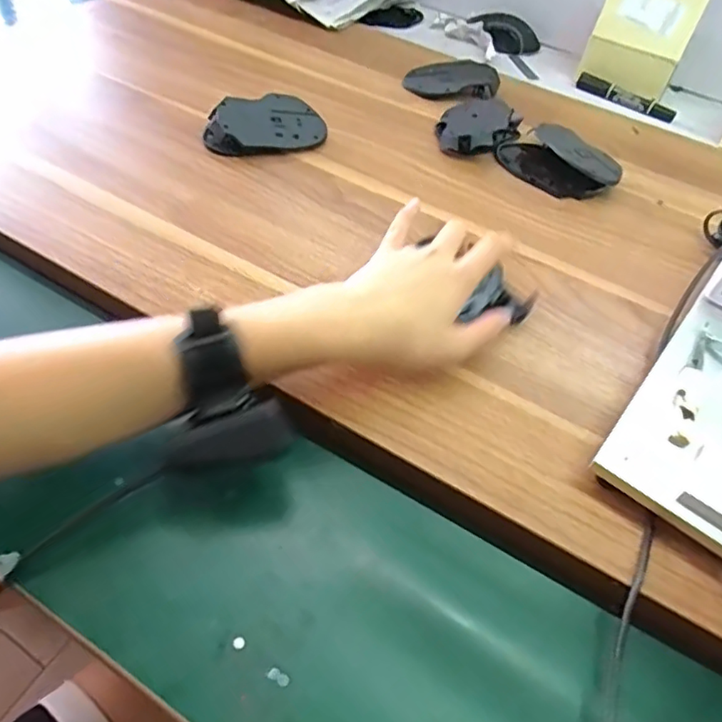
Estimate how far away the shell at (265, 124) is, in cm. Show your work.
Edge pixels: (202, 134), (326, 125)
True span ≈ 12.6 cm
Apparent span = √((326 − 202)² + (134 − 125)²) = 124 px
Focal length ≈ 570 px
Depth = focal length × true span ÷ apparent span = 570 × 12.6 ÷ 124 = 57.9 cm
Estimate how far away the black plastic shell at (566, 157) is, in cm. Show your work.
Edge pixels: (503, 142), (602, 192)
True span ≈ 11.7 cm
Apparent span = √((602 − 503)² + (192 − 142)²) = 111 px
Depth = focal length × true span ÷ apparent span = 570 × 11.7 ÷ 111 = 60.1 cm
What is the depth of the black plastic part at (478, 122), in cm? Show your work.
Edge pixels: (435, 134), (521, 117)
True span ≈ 9.8 cm
Apparent span = √((521 − 435)² + (134 − 117)²) = 88 px
Depth = focal length × true span ÷ apparent span = 570 × 9.8 ÷ 88 = 63.5 cm
